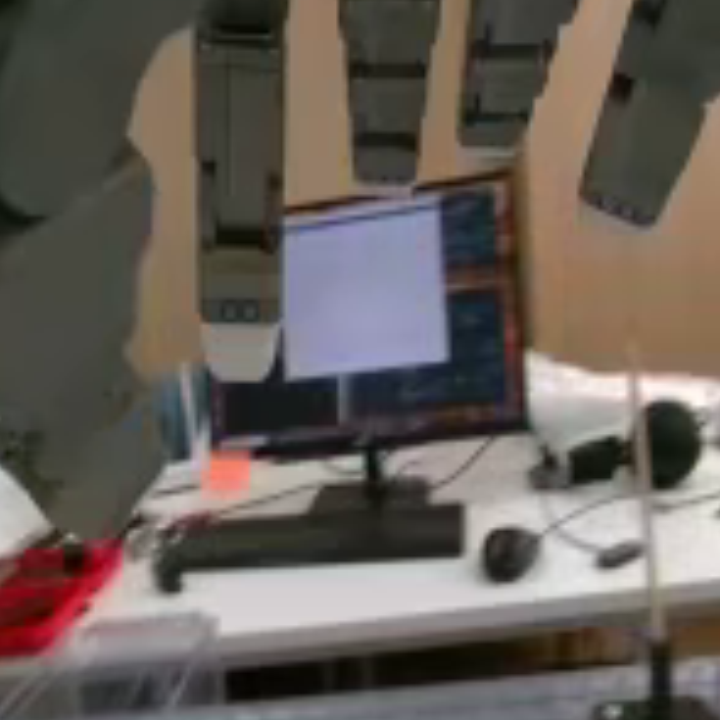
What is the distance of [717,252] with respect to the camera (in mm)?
2572

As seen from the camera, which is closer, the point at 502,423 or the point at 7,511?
the point at 502,423

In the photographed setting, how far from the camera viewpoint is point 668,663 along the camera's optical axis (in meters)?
0.378

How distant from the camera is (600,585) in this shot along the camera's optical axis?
0.751m

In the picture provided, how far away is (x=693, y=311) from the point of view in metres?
2.575

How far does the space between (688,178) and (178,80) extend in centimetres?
203.0

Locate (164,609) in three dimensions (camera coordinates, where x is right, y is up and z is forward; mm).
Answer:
(-244, -235, 822)

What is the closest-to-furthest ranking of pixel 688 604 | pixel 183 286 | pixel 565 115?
pixel 688 604, pixel 565 115, pixel 183 286

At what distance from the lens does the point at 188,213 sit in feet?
9.196

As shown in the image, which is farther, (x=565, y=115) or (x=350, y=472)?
(x=565, y=115)

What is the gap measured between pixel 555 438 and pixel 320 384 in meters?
0.405

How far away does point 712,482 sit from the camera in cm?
102.4

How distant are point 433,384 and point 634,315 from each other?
1.749 m

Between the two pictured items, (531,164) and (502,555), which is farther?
(531,164)

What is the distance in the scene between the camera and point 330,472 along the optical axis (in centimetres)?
130.4

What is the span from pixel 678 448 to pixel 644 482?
705mm

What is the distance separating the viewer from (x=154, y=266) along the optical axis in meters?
2.811

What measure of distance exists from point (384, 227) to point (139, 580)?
1.846ft

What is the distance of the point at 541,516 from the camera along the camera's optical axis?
0.984m

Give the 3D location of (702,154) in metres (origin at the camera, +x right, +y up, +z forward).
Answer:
(1.289, 0.582, 2.560)

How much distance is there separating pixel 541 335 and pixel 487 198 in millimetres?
1562

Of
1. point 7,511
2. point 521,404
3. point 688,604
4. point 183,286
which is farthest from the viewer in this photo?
point 183,286

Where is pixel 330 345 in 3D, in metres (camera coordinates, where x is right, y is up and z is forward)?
(-0.049, 0.018, 1.124)
